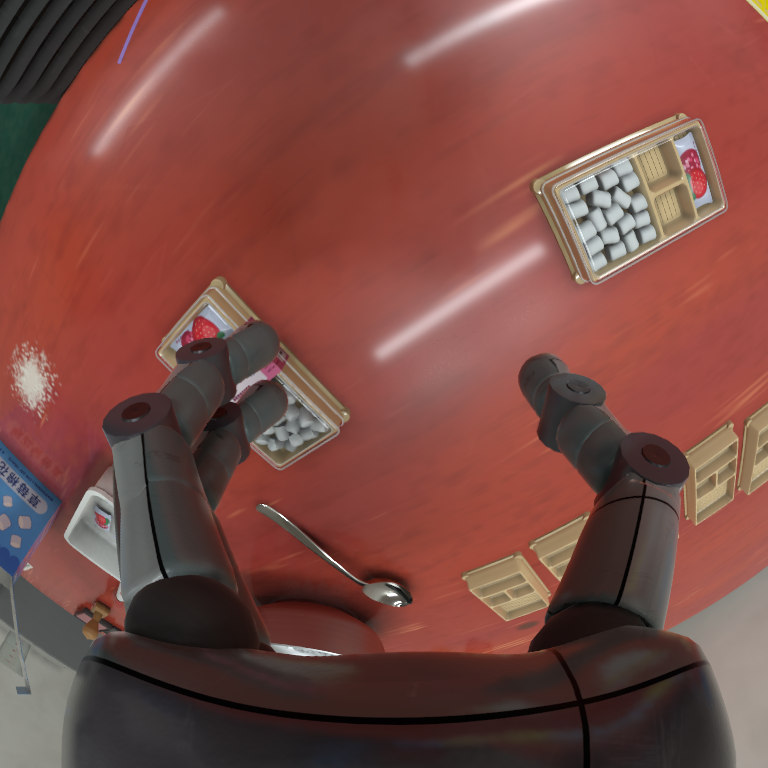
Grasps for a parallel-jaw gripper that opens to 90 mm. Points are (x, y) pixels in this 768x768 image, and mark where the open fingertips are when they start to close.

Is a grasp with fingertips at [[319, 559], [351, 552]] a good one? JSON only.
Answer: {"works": true}

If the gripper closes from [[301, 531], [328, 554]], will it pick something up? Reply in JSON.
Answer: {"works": false, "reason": "too_narrow"}

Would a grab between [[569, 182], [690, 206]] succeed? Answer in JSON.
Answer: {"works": false, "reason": "too_narrow"}

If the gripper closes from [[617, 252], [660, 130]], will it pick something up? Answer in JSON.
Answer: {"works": false, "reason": "too_narrow"}

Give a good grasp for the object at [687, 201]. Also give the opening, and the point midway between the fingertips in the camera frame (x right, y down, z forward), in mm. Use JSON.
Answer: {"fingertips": [[607, 124], [657, 257]], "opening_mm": 82, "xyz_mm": [137, -103, 156]}

